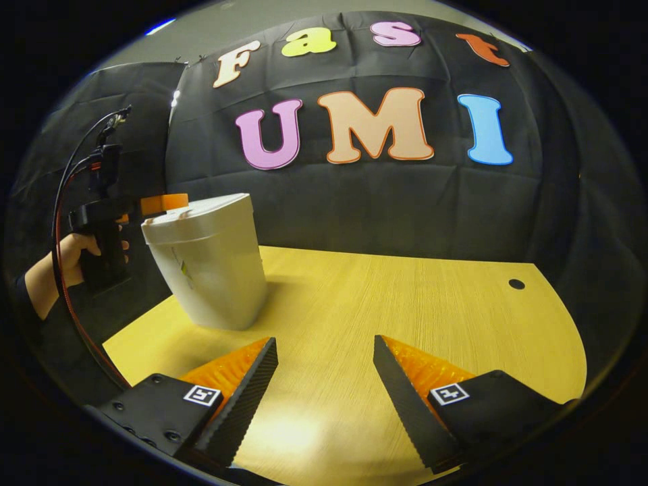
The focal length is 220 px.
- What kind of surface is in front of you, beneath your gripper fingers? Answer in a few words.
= A yellowish wooden table
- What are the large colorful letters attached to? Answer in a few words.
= The black cloth backdrop
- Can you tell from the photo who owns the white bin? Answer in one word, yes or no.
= No
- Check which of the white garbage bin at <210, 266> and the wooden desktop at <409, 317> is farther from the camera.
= wooden desktop
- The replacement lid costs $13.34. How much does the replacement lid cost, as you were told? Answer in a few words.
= $13.34
